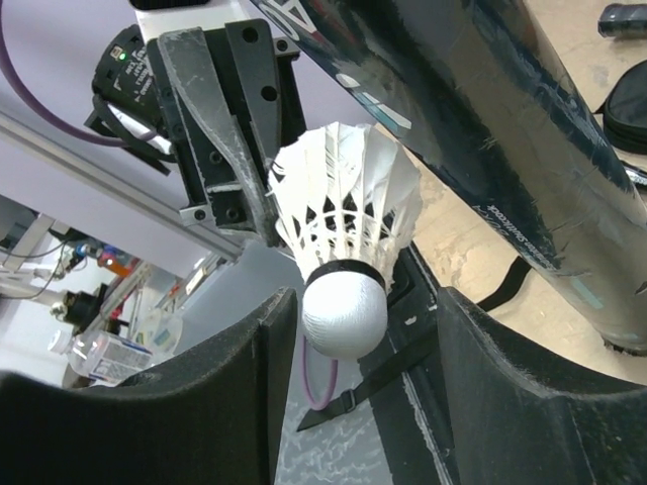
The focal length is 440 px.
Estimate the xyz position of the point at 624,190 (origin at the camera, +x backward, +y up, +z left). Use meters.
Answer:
(-0.185, 0.024, -0.137)

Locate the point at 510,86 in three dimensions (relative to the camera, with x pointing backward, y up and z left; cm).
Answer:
(-14.0, 5.2, -6.2)

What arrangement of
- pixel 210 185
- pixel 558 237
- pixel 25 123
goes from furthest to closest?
pixel 25 123 → pixel 210 185 → pixel 558 237

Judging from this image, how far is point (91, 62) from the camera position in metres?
0.648

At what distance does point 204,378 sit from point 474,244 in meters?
0.401

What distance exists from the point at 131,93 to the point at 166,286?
0.875 metres

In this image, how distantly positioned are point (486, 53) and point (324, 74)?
1.986 ft

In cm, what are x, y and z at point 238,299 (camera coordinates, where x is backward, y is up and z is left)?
(-76.0, -9.7, 14.2)

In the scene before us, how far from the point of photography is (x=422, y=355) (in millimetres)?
411

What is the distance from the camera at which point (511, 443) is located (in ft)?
0.220

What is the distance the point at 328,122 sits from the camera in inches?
29.81

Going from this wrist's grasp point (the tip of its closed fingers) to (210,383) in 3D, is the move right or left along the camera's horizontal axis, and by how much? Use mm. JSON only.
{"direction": "left", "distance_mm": 33}

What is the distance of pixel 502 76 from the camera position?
0.138 metres

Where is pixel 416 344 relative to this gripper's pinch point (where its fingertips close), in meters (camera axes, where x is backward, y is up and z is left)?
(-0.268, -0.081, -0.075)

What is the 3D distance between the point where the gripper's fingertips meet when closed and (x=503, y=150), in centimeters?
7.4

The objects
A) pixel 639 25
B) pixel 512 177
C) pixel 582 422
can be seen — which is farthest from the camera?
pixel 639 25

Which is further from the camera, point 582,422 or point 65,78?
point 65,78

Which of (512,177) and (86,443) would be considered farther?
(512,177)

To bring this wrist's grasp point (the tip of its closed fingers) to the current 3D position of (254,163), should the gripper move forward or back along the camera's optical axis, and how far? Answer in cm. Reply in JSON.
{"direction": "forward", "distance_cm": 3.9}

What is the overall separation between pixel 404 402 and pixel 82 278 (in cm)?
147.9

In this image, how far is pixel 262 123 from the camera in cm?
20.3

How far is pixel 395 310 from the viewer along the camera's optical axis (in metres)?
0.469

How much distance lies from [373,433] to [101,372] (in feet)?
1.521

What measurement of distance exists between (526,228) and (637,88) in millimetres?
281

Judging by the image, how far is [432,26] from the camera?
0.123 meters

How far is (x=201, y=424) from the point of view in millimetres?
67

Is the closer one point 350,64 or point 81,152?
point 350,64
